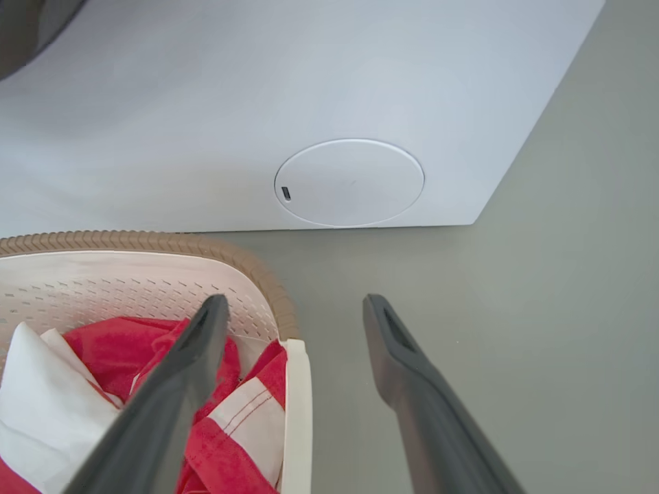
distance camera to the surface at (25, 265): 20 cm.
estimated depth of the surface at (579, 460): 25 cm.
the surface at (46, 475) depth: 16 cm.
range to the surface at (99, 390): 21 cm.
